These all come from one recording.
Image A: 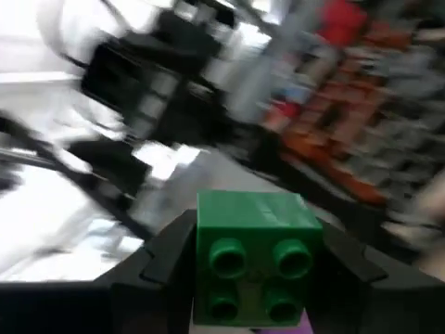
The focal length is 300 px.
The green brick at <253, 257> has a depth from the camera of 8 centimeters.
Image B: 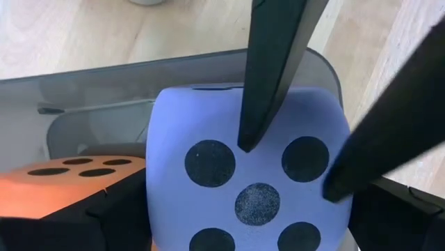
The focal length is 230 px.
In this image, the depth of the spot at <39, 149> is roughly 17 centimeters.
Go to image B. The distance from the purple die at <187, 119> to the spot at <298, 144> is 4 centimeters.
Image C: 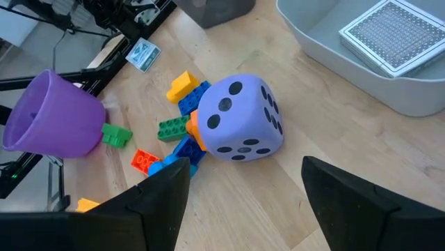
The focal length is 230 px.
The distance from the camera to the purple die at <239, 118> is 23 centimeters.
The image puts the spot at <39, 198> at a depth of 57 centimeters.
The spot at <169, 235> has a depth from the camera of 8 centimeters.
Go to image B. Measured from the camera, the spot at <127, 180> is 8 centimeters away.
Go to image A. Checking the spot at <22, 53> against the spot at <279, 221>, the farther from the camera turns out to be the spot at <22, 53>.
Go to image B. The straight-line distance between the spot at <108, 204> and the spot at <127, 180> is 2 centimeters.
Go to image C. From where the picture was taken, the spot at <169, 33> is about 53 centimeters away.
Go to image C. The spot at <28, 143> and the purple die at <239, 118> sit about 41 centimeters from each other.
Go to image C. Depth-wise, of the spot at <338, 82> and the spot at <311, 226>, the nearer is the spot at <311, 226>.
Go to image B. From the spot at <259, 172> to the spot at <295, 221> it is 2 centimeters.
